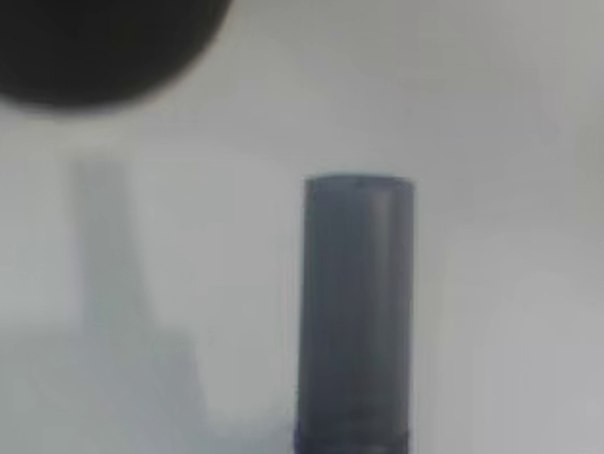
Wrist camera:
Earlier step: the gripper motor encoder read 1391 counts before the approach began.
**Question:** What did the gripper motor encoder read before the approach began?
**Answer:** The gripper motor encoder read 1391 counts.

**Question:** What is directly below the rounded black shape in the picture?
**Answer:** A soft grey shadow

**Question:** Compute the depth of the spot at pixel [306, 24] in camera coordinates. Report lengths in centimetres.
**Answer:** 21.8cm

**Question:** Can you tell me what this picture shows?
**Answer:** A blurry close-up shows a dark grey cylindrical object with a flat top against a pale, plain background, with a rounded black shape in the upper left corner and a soft shadow on the left.

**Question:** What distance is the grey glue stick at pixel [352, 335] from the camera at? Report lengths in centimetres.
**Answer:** 10.3cm

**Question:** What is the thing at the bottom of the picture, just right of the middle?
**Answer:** It is a smooth, dark grey cylinder with a flat end, which looks like a capped tube.

